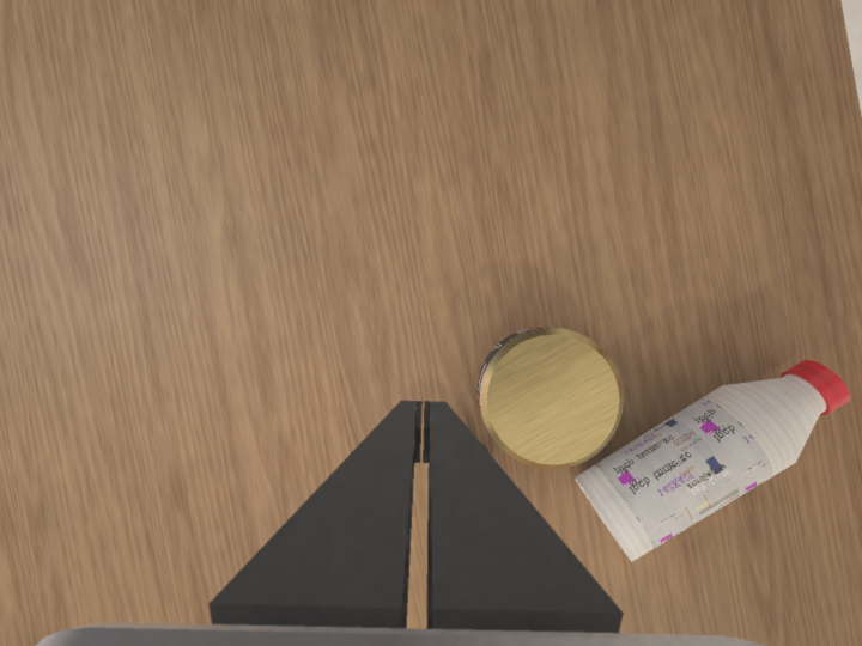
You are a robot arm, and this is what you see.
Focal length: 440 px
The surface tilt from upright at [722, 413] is 32°.
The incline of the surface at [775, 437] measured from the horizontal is 6°.
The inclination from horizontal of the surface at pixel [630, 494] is 34°.
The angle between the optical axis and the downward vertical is 3°.
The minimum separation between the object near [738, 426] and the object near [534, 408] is 0.9 cm.
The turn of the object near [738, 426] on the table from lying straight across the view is 33°.
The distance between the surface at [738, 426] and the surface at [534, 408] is 10.9 cm.
